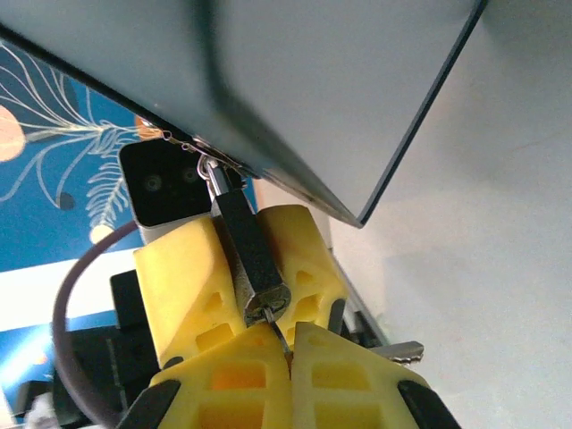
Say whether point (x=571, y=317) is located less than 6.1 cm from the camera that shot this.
no

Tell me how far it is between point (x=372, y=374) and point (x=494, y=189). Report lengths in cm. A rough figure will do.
15

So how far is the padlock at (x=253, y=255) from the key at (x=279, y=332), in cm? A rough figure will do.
2

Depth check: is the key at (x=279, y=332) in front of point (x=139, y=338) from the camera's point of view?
yes

